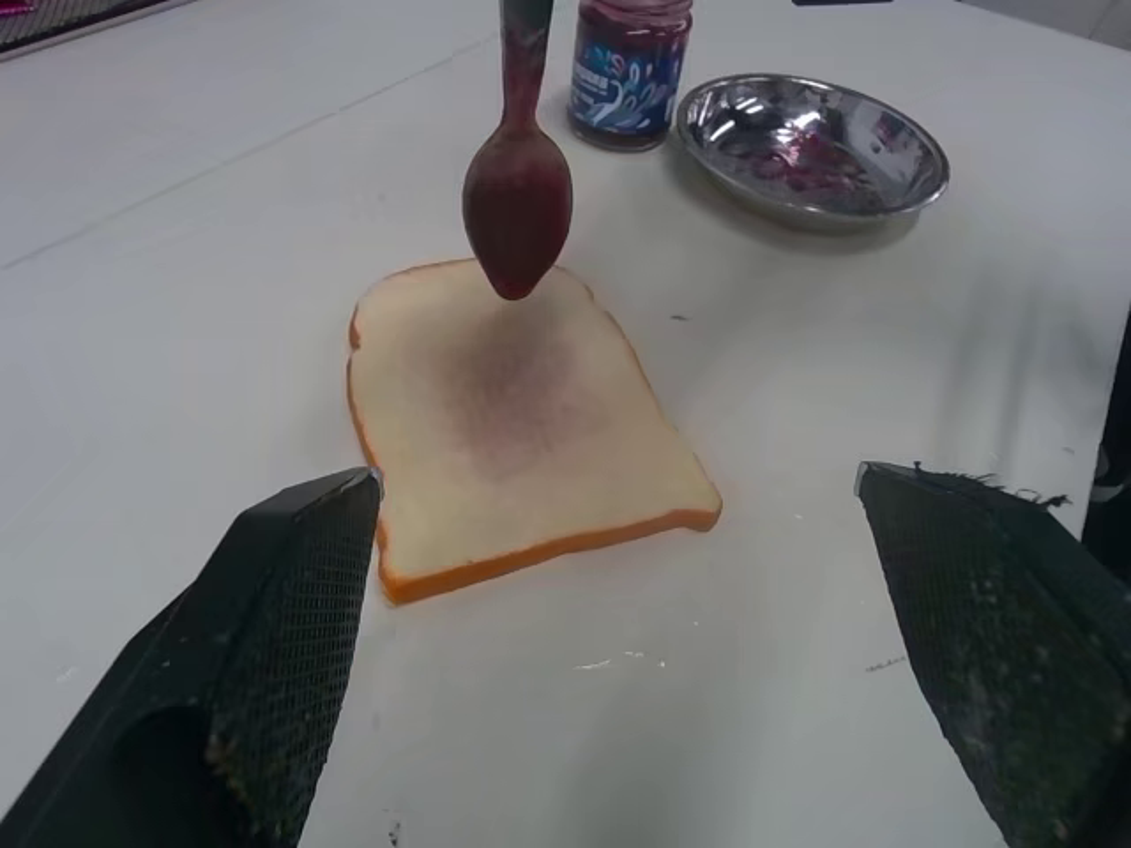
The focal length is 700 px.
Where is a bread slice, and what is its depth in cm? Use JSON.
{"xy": [522, 423], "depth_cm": 23.6}
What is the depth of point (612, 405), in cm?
24.3
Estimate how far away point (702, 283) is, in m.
0.312
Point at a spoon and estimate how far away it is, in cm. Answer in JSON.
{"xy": [515, 177], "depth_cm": 16.4}
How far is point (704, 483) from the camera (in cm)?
22.7
